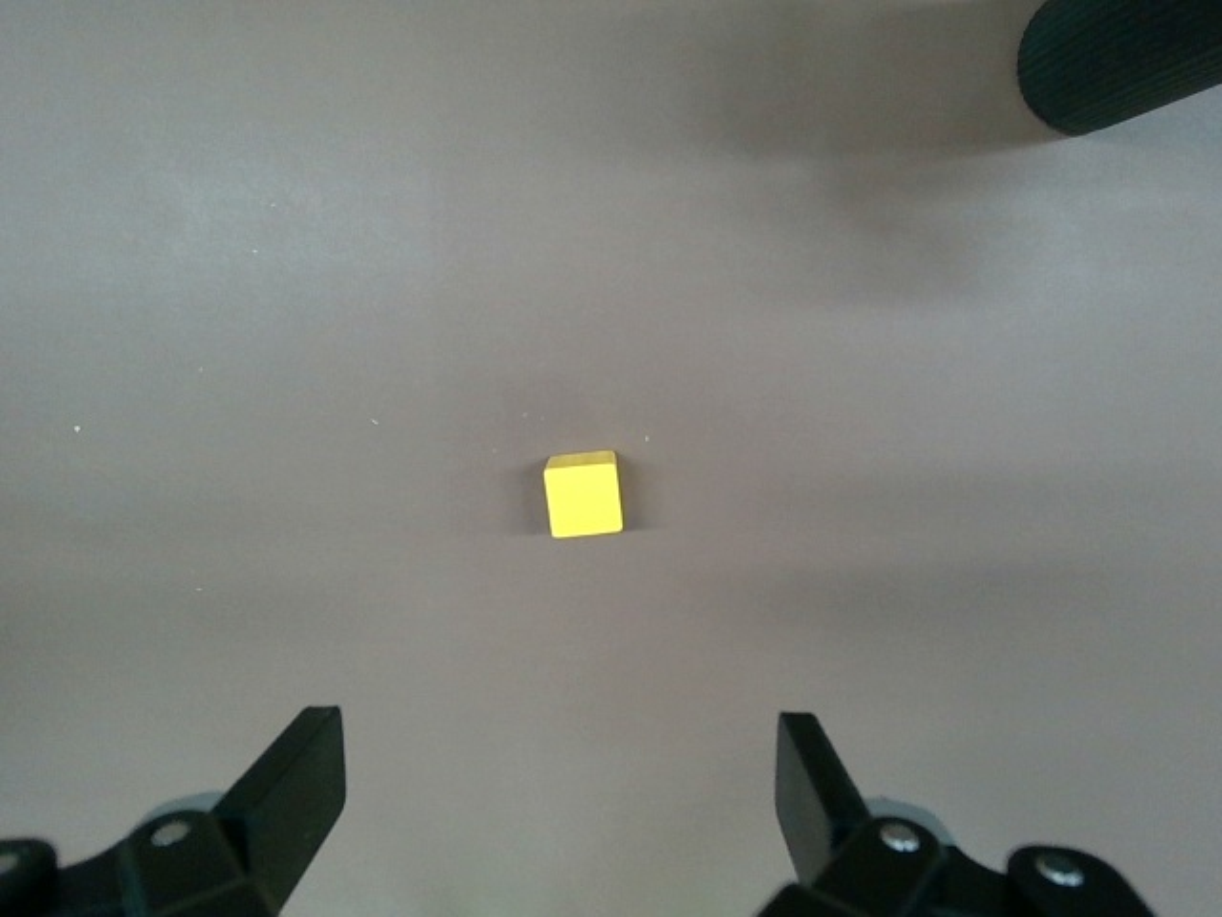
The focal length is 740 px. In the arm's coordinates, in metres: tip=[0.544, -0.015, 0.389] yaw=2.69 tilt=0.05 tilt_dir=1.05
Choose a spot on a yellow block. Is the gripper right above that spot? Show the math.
Yellow block: pixel (583, 478)
Spot straight below the gripper: (596, 468)
Offset right in the picture ~ -0.009 m
Offset up in the picture ~ -0.007 m
Picture right, in the arm's axes = (cos(yaw), sin(yaw)) = (cos(2.69), sin(2.69)) = (-0.900, 0.436)
Picture up, in the arm's axes = (-sin(yaw), cos(yaw)) = (-0.436, -0.900)
Move = offset right * picture right + offset up * picture up = -0.009 * (-0.900, 0.436) + (-0.007) * (-0.436, -0.900) = (0.011, 0.002) m
New position = tip + move = (0.544, -0.015) + (0.011, 0.002) = (0.555, -0.013) m
Length of the move = sqrt(0.011**2 + 0.002**2) = 0.011 m
Lined up (within 0.02 m)? 0.011 < 0.02, so yes
